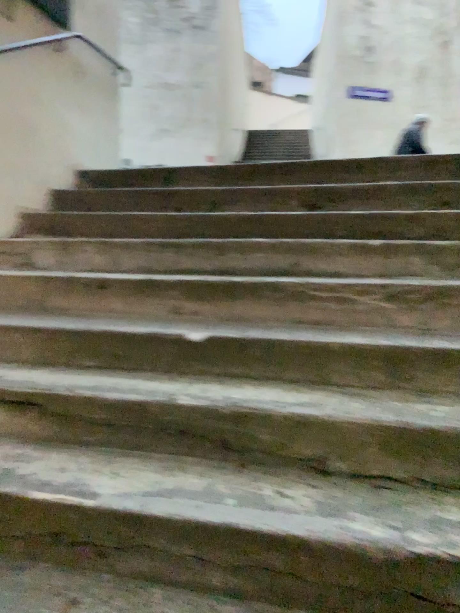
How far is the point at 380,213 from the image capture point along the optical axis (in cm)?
250

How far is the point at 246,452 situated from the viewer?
137 centimetres

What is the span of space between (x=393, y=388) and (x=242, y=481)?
571 millimetres

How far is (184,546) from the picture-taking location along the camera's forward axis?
1.10 m

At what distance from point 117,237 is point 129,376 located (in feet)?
3.85

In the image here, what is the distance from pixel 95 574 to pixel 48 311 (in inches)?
46.1

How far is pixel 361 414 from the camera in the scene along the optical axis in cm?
134

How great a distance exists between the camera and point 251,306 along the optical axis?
195cm

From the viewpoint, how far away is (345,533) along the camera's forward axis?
1.04 m

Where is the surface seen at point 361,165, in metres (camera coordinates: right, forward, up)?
(0.71, 2.77, 0.72)

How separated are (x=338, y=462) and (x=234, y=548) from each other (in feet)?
1.18

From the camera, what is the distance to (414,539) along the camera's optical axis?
102 cm

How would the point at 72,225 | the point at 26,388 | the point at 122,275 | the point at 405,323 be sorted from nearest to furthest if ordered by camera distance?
1. the point at 26,388
2. the point at 405,323
3. the point at 122,275
4. the point at 72,225

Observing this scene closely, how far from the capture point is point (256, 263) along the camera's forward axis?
2184mm

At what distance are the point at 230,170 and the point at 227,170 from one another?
0.05 ft

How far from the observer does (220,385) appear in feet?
5.13

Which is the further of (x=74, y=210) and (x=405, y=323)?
(x=74, y=210)

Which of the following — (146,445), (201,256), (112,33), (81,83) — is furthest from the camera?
(112,33)

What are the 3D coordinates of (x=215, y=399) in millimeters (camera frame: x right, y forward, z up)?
(-38, 1438, -280)

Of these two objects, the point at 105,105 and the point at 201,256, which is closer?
the point at 201,256

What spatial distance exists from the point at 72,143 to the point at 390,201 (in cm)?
201

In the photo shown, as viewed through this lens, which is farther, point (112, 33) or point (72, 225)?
point (112, 33)

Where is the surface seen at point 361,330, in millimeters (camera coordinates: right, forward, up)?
(442, 1712, -102)
